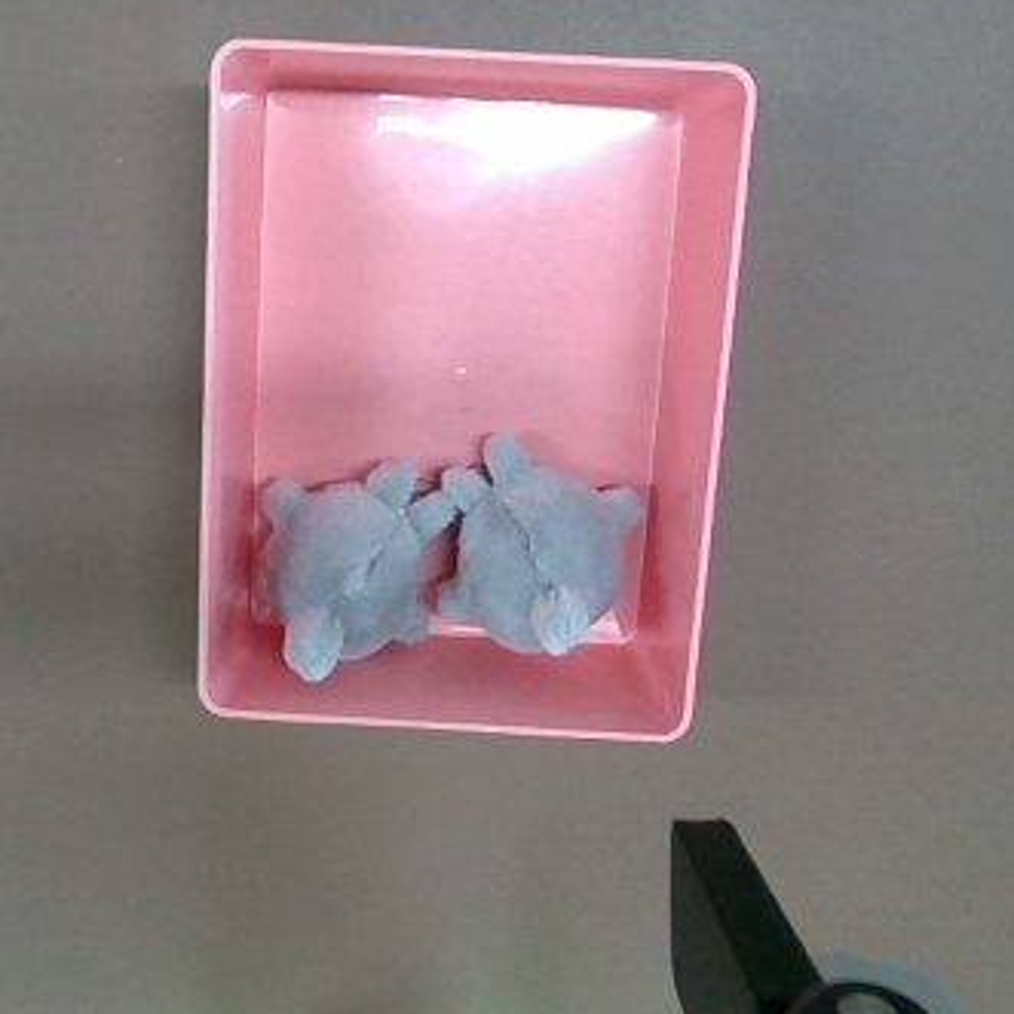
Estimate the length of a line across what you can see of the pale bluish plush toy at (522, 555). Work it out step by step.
Actual size ≈ 9.0 cm
Edges: (489, 632), (559, 472)
Size in pixels = sqrt((559 - 489)^2 + (632 - 472)^2) = 175 px
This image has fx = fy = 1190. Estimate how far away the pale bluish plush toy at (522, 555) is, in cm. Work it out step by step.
Depth = focal length * actual size / size in pixels = 1190 * 9.0 / 175 = 61.2 cm
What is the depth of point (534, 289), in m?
0.64
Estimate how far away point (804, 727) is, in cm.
67.6
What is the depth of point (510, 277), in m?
0.64
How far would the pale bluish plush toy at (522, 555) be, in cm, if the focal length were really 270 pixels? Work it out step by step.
Depth = focal length * actual size / size in pixels = 270 * 9.0 / 175 = 13.9 cm
